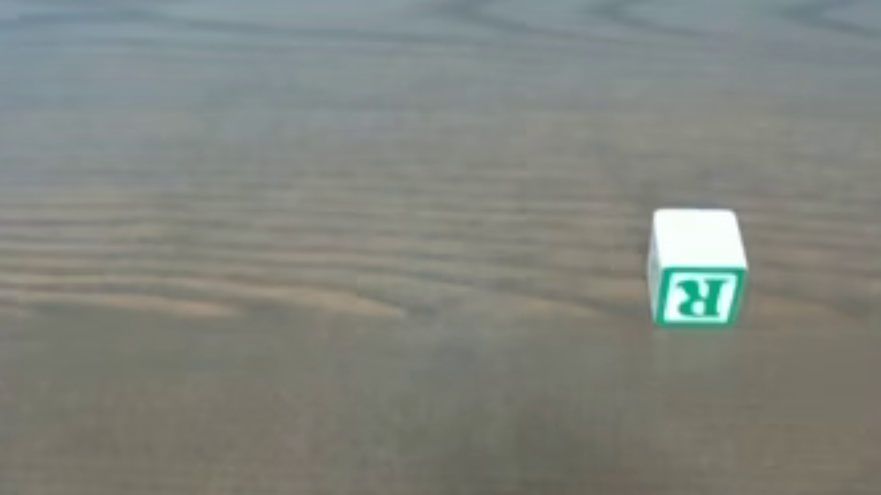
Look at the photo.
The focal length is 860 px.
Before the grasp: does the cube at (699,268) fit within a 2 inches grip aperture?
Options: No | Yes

Yes

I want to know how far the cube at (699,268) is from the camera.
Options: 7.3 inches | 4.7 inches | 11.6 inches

11.6 inches

